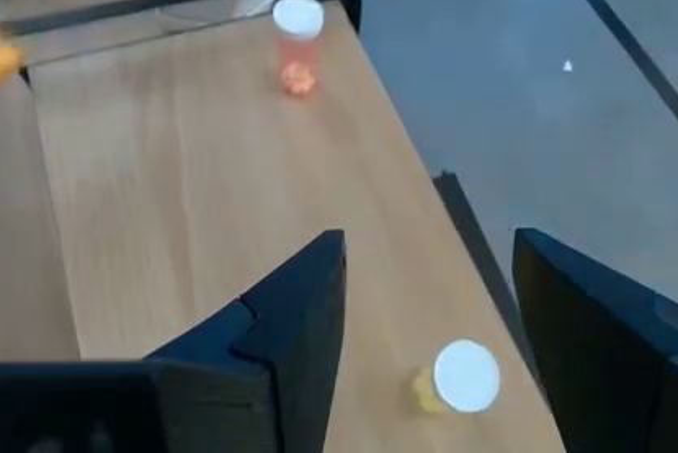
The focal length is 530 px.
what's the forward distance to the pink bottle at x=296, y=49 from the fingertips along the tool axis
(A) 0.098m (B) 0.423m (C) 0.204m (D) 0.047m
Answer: C
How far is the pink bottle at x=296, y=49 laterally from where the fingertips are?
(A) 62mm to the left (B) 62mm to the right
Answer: A
